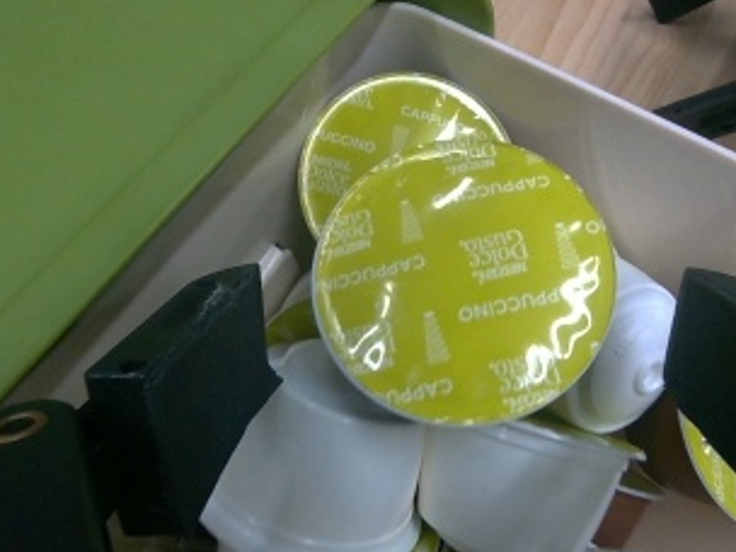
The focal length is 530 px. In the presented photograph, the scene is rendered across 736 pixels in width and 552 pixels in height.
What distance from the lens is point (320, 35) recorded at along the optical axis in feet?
0.332

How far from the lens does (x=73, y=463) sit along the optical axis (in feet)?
0.183

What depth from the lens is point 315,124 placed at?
0.405 feet

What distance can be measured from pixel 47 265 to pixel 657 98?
26.9cm

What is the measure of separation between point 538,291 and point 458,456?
3.9cm

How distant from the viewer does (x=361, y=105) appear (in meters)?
0.124

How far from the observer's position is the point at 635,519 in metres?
0.142

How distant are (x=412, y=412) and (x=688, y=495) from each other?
0.084m

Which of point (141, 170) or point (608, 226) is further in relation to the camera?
point (608, 226)

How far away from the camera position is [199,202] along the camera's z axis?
10.2 centimetres

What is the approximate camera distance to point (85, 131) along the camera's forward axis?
0.097 meters

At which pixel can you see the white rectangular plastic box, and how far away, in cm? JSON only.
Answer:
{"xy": [681, 187], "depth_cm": 11.2}

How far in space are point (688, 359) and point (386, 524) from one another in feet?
0.212

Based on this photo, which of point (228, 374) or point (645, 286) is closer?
point (228, 374)

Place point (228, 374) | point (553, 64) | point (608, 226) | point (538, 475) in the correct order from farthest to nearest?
point (553, 64) → point (608, 226) → point (538, 475) → point (228, 374)

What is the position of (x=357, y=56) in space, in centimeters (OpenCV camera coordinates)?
(-0.2, -5.1, 12.4)

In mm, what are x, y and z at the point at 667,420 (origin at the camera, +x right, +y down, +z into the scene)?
(70, 34, 117)

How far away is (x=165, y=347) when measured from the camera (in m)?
0.067
